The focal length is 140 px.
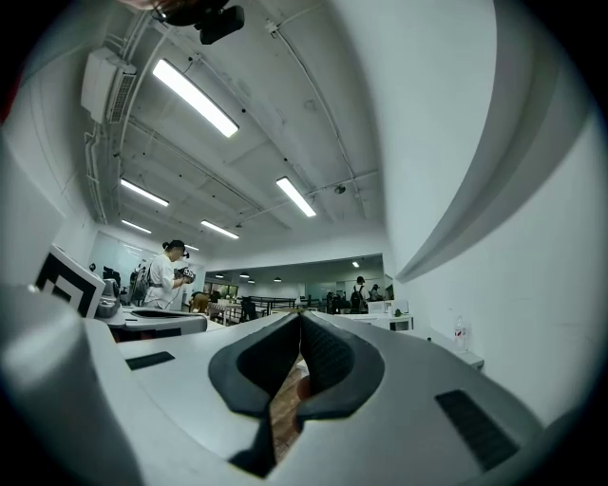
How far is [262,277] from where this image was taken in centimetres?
585.5

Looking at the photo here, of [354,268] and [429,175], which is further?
[354,268]

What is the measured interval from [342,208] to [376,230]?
1.026 metres

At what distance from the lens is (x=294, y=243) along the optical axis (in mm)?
4484

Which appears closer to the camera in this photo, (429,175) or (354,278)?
(429,175)

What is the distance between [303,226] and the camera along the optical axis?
4518mm

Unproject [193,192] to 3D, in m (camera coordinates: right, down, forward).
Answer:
(-2.986, -1.324, 3.248)

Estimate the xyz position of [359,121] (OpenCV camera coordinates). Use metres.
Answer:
(0.725, -1.528, 1.464)

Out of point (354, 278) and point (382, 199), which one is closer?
point (382, 199)

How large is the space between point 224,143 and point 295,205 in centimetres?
211.1

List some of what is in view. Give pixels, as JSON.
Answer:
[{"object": "bottle", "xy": [460, 332]}]

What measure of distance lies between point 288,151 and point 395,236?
6.991ft

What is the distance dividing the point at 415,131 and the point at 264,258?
488.0cm

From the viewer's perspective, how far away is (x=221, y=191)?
130.27 inches

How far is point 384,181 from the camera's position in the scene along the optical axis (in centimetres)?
189.8

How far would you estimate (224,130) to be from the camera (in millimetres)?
1274

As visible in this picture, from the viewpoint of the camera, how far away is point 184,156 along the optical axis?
2025 millimetres

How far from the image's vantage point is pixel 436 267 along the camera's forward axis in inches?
38.05
